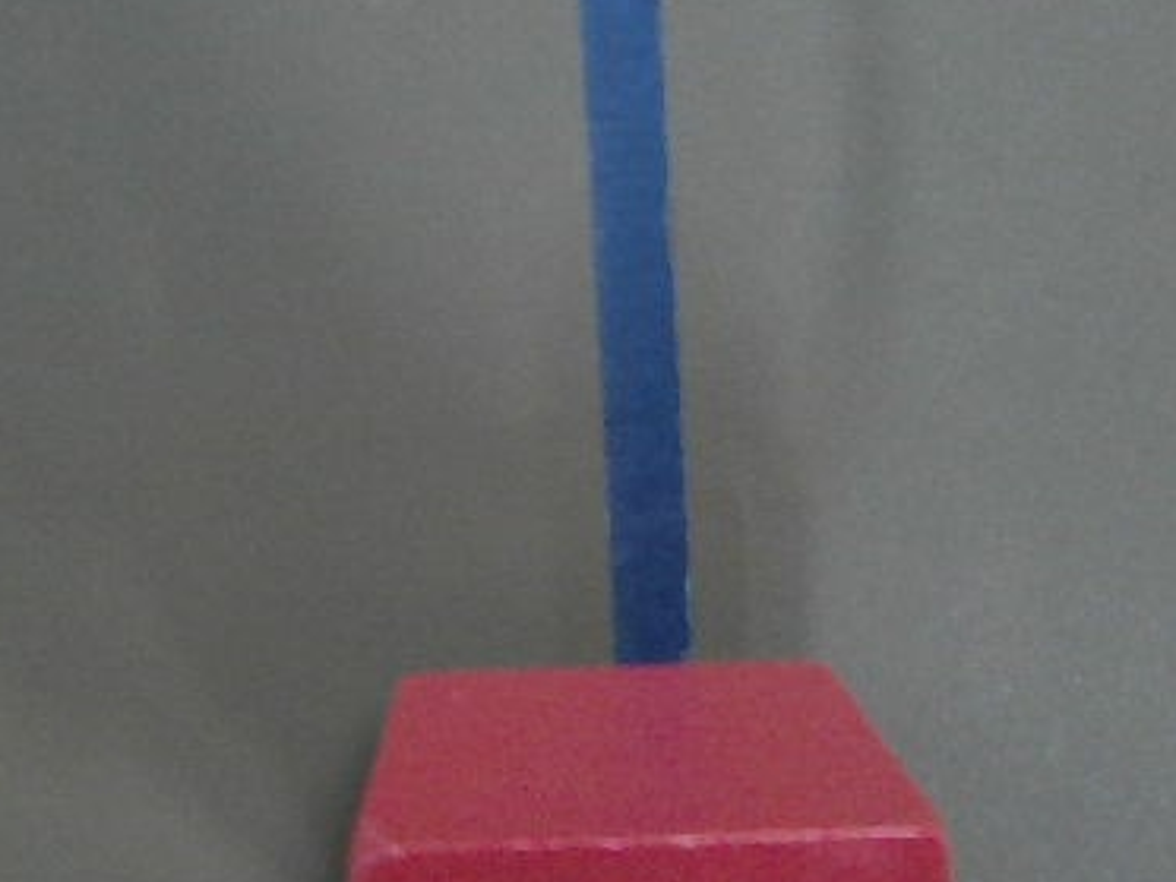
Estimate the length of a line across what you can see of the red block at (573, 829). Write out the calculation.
Actual span: about 5.0 cm
Edges: (358, 829), (943, 829)
Apparent span = 943 - 358 = 585 px
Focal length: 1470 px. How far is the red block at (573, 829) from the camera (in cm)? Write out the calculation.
Depth = focal length * actual span / apparent span = 1470 * 5.0 / 585 = 12.6 cm
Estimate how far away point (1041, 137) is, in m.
0.18
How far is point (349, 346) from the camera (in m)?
0.19
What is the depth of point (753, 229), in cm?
18.5
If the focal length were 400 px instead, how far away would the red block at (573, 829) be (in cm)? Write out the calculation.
Depth = focal length * actual span / apparent span = 400 * 5.0 / 585 = 3.4 cm
